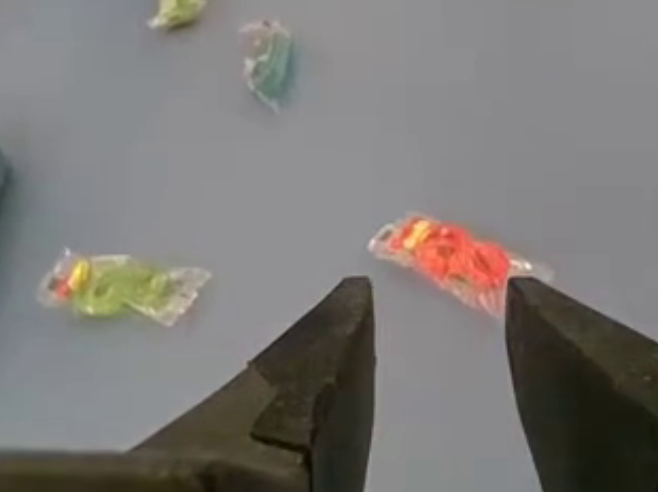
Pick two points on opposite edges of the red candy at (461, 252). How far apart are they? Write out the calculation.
Physical size ≈ 3.0 cm
Edges: (442, 289), (472, 233)
Size in pixels = √((472 - 442)² + (289 - 233)²) = 64 px
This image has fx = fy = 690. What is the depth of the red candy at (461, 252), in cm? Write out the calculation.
Depth = focal length · physical size / size in pixels = 690 · 3.0 / 64 = 32.3 cm
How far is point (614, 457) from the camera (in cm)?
6.9
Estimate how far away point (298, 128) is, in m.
0.38
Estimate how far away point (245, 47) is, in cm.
42.6
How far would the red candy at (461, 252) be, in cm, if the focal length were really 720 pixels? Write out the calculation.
Depth = focal length · physical size / size in pixels = 720 · 3.0 / 64 = 33.8 cm
